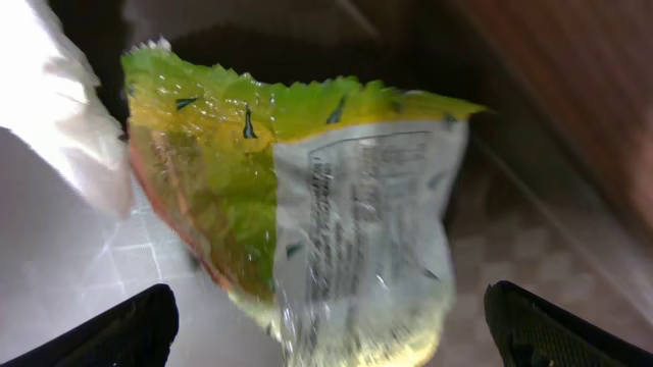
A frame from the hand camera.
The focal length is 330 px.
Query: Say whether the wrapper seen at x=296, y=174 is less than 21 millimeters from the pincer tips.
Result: No.
